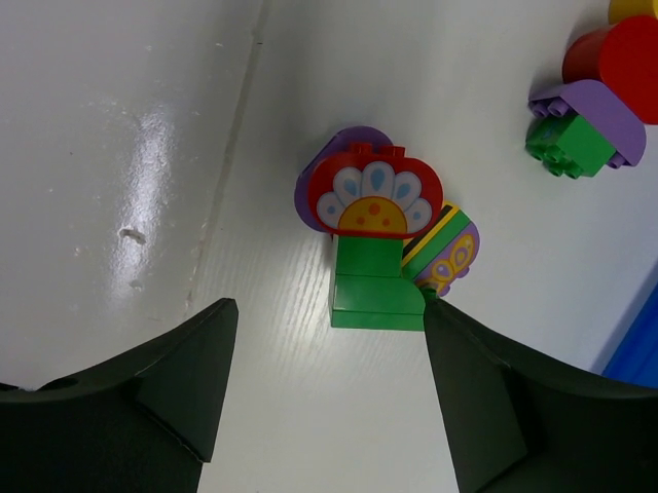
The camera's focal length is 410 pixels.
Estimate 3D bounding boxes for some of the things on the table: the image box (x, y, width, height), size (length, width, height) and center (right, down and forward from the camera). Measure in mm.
green toy block: [526, 115, 90, 64]; [35, 27, 30]; [135, -57, 231] mm

